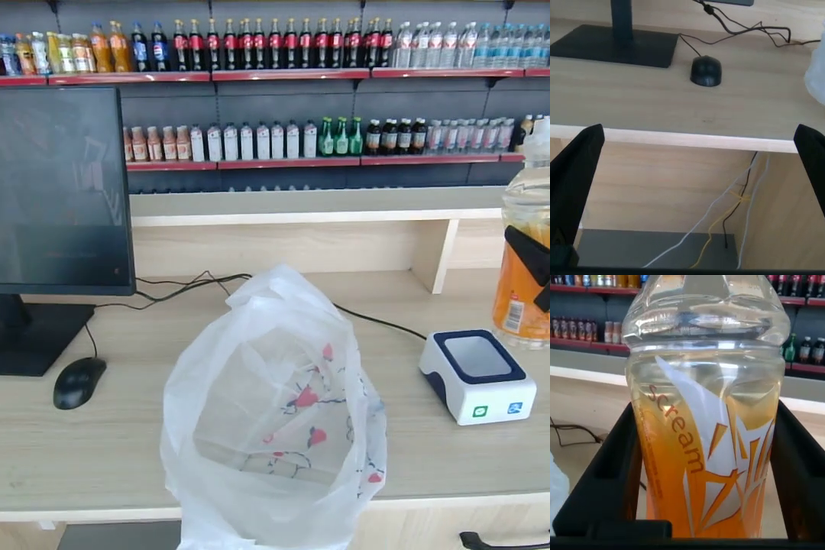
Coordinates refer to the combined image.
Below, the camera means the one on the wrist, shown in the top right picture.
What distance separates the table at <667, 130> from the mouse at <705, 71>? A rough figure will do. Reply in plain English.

The Euclidean distance from the table at <667, 130> to the mouse at <705, 71> measures 163 millimeters.

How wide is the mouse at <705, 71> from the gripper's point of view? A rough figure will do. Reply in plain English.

The physical width of the mouse at <705, 71> comes out to 49 millimeters.

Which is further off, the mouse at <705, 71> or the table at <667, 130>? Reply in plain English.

Out of the mouse at <705, 71> and the table at <667, 130>, the one further from the camera is the mouse.

